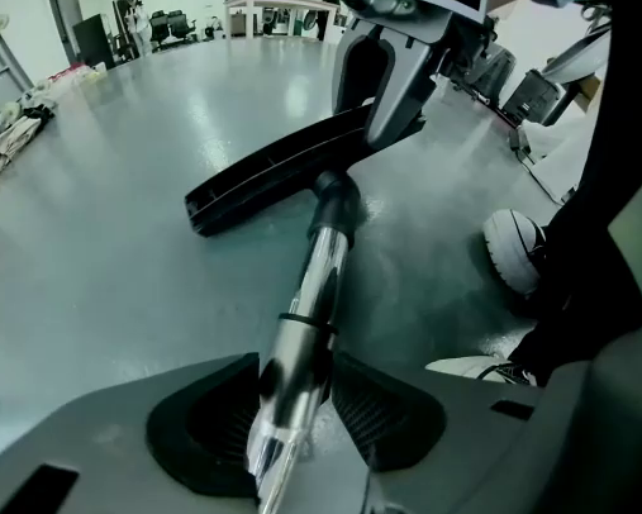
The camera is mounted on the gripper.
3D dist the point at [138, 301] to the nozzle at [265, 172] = 0.16 meters.
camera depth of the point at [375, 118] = 0.14 meters.
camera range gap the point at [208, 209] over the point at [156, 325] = 0.03 meters.
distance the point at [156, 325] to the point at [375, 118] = 0.25 meters.
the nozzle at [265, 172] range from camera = 0.15 meters.
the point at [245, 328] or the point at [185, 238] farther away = The point at [185, 238].
